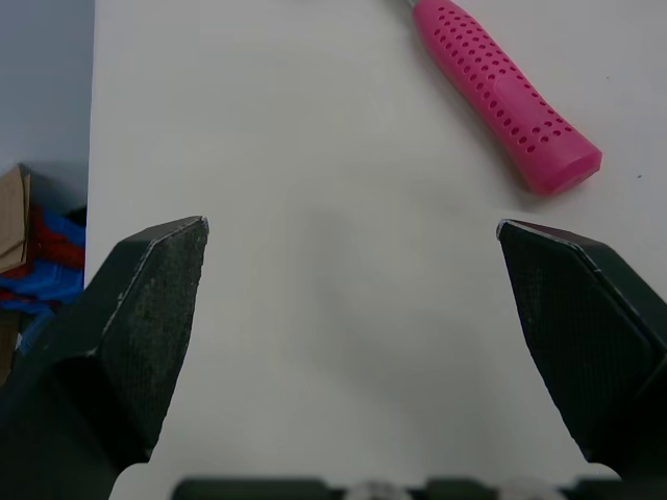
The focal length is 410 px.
Could you figure out which of the spot at pixel (154, 314) and the spot at pixel (467, 71) is farther away?
(A) the spot at pixel (154, 314) (B) the spot at pixel (467, 71)
Answer: B
How far back from the lens is the spot at pixel (478, 119)?
(A) 0.261 meters (B) 0.593 meters (C) 0.393 meters (D) 0.173 meters
Answer: D
Checking: how far is the spot at pixel (181, 247) from my camera right now?
(A) 0.178 meters (B) 0.082 meters
Answer: B
